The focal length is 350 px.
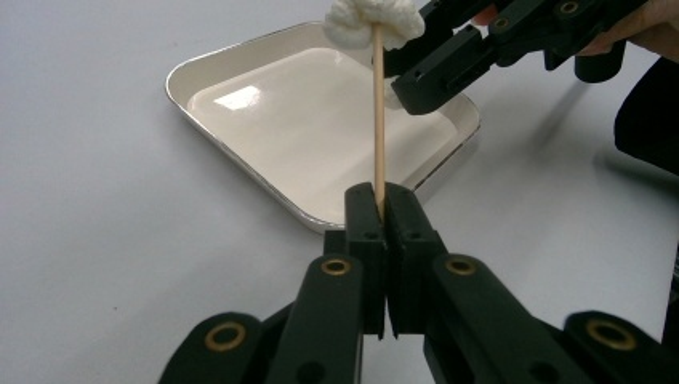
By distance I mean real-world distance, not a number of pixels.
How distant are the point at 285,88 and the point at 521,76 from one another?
0.21m

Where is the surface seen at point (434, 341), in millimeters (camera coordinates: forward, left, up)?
(73, -20, -31)

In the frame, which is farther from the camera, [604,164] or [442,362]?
[604,164]

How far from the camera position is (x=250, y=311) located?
13.9cm

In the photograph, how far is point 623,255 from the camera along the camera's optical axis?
19.0 cm

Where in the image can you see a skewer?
(380, 120)

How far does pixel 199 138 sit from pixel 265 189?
57mm

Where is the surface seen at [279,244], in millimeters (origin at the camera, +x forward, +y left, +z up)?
(160, 28, -24)

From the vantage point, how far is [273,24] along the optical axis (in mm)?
289

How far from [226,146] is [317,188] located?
5.0 centimetres

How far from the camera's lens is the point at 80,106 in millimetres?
193

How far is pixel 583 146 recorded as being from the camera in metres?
0.25

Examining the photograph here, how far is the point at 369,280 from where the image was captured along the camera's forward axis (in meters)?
0.08

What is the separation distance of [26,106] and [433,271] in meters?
0.23

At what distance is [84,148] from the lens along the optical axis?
17.5 cm

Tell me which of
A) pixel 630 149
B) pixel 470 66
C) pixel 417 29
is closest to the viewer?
pixel 417 29

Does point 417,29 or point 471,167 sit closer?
point 417,29

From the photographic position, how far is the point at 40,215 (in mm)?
149
